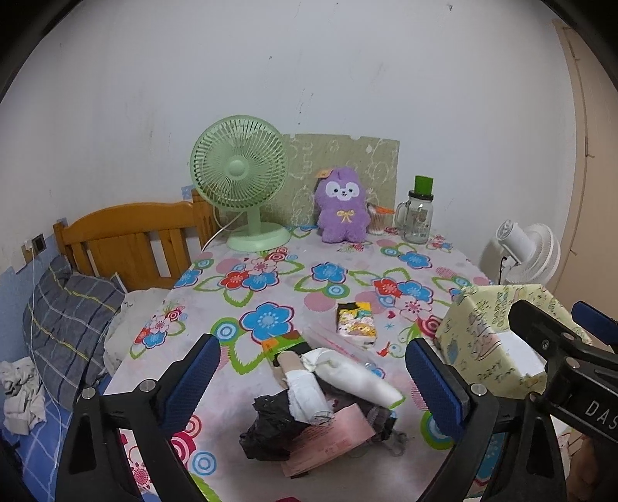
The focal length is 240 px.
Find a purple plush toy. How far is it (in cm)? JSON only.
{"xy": [340, 194], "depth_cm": 59.4}
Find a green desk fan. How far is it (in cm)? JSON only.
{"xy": [239, 159], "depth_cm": 42.2}
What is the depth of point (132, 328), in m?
0.426
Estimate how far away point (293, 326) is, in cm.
34.5
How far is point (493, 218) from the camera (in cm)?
71.4
